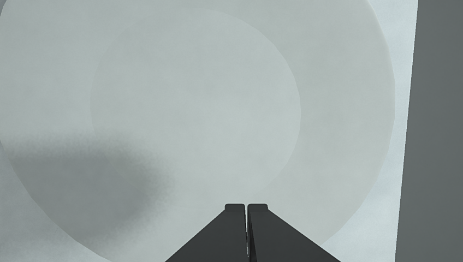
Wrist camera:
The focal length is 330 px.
How far is point [238, 200] in front of your fingers, counting only the direction they point? 0.111 m.
How far is the plate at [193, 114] in front of your fingers, counting only the direction they point? 0.111 m.
How far is point [383, 193] in front of your fingers, counting only the direction they point? 0.111 m.
How far is point [22, 248] in front of your fingers, counting only the direction they point? 0.122 m.
left shift needed to align gripper with the plate? Yes.
